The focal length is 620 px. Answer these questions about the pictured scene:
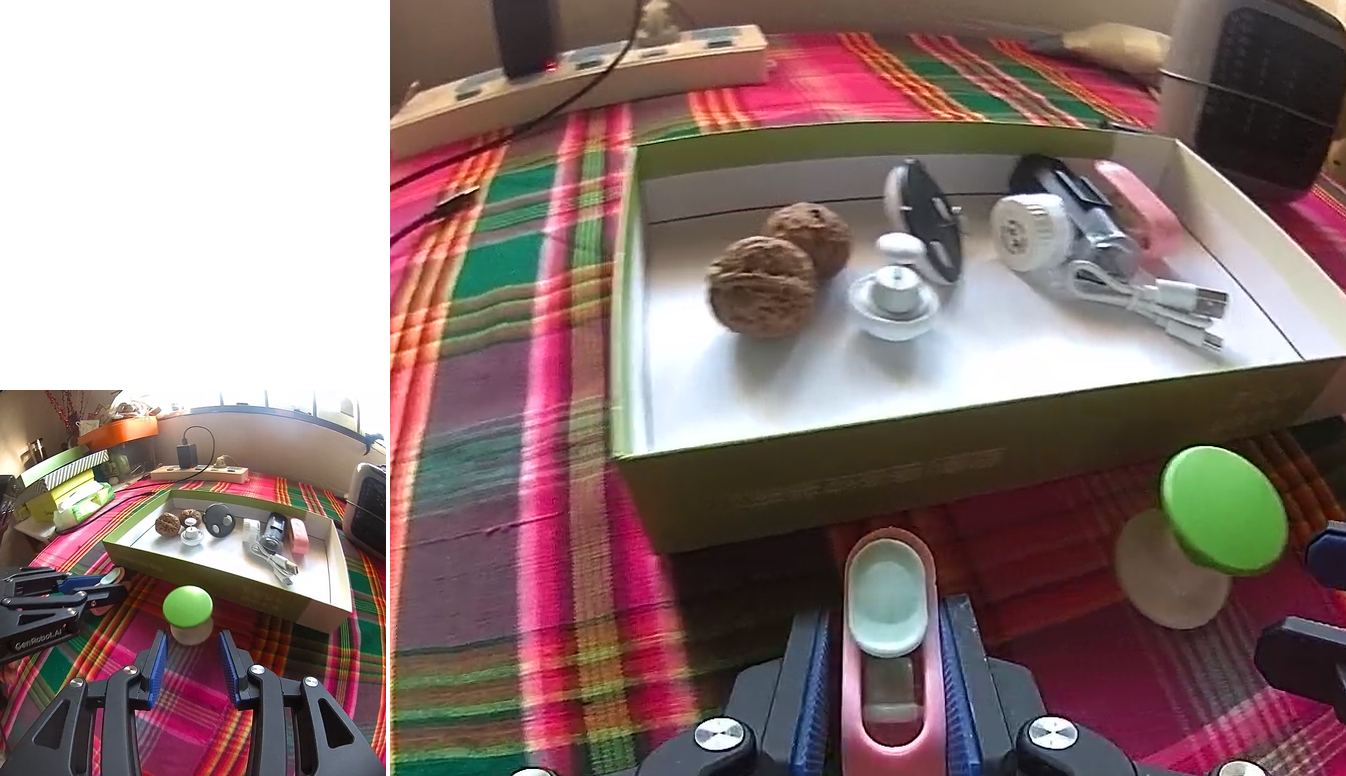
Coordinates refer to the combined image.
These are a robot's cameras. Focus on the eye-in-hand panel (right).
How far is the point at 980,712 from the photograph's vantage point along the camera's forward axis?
78 mm

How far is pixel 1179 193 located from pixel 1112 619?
0.706 ft

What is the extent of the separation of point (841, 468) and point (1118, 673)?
7.6 centimetres

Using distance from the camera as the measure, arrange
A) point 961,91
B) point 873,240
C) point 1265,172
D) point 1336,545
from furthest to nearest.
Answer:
point 961,91, point 1265,172, point 873,240, point 1336,545

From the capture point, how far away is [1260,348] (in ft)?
0.666

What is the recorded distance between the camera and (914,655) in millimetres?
100

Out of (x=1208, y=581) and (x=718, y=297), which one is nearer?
(x=1208, y=581)

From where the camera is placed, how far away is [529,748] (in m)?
0.098

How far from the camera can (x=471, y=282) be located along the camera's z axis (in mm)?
200

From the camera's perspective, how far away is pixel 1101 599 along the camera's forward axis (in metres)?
0.131

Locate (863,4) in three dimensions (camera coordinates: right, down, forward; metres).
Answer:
(-0.005, -0.341, 0.476)

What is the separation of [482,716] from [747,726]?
0.074 m

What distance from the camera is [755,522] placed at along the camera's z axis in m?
0.129

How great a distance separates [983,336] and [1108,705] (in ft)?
0.376

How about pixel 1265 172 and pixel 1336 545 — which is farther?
pixel 1265 172

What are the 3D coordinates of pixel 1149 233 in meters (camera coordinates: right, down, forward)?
(0.108, -0.062, 0.220)

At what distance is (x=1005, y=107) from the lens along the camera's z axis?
1.177ft
